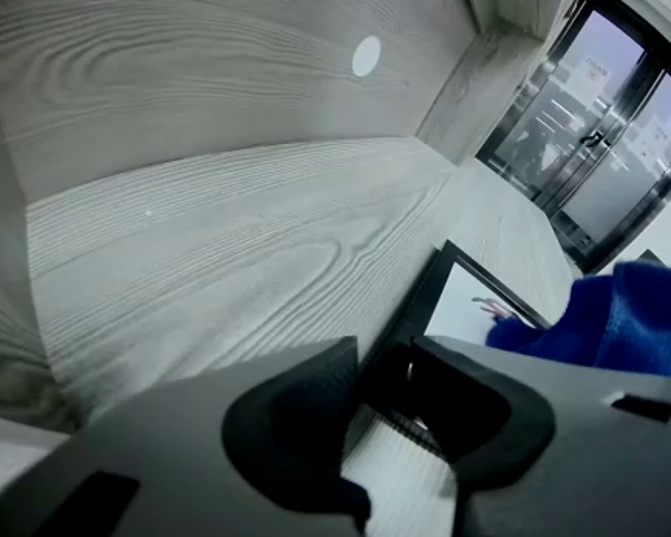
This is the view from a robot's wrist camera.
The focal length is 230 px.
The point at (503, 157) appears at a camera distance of 176.1 centimeters.
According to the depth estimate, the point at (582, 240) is 161.1 centimeters from the camera.
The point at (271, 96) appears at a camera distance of 17.1 centimeters.
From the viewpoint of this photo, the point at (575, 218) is 156.1 centimeters away.
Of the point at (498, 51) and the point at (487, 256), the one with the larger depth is the point at (498, 51).
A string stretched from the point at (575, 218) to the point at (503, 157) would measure 103.9 centimeters.
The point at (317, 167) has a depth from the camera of 21.8 centimeters.
